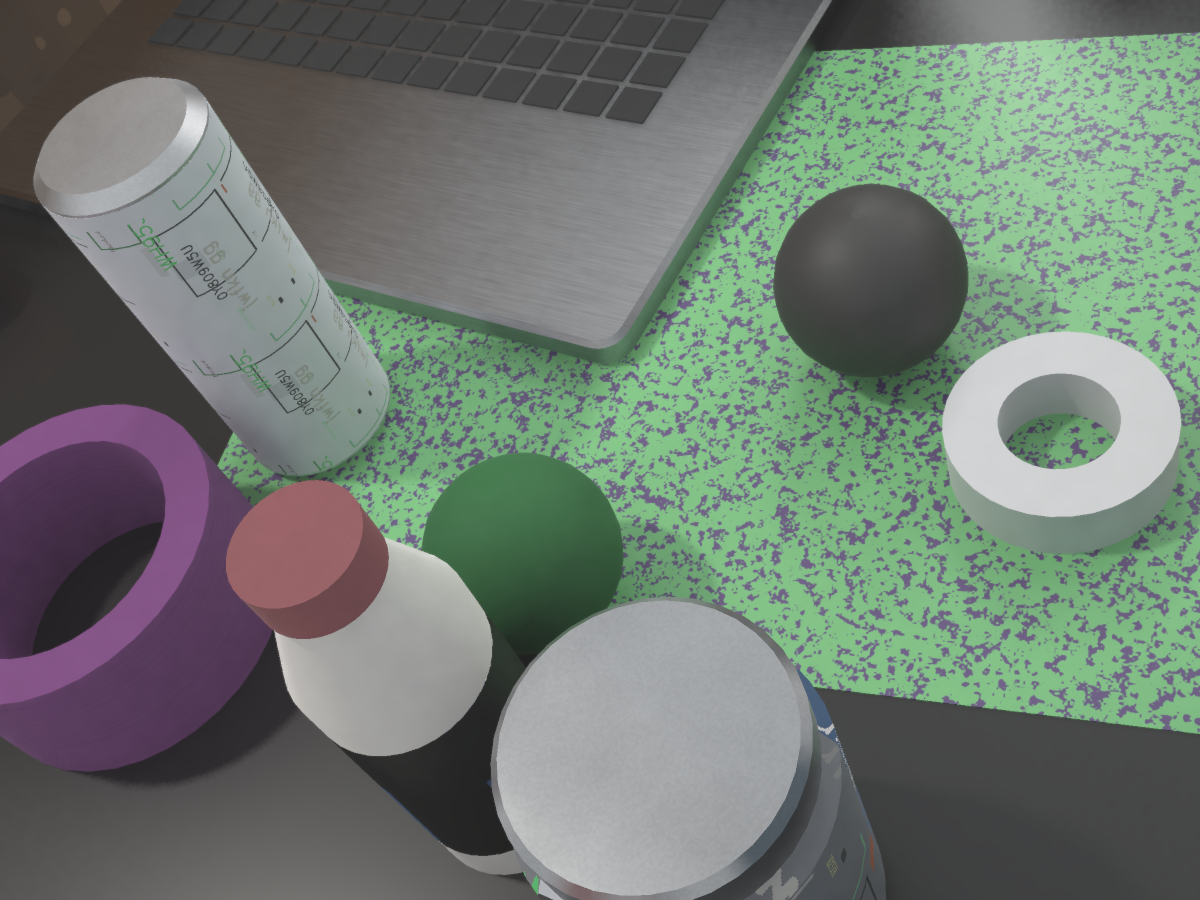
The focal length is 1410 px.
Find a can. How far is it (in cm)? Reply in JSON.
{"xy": [213, 271], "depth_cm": 39.7}
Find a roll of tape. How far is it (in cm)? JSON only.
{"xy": [1071, 495], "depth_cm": 37.0}
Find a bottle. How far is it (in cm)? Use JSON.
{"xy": [384, 658], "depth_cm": 29.3}
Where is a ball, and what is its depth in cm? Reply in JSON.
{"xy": [870, 280], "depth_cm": 39.0}
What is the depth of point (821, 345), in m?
0.406
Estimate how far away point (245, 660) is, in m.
0.433
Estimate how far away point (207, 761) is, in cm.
42.3
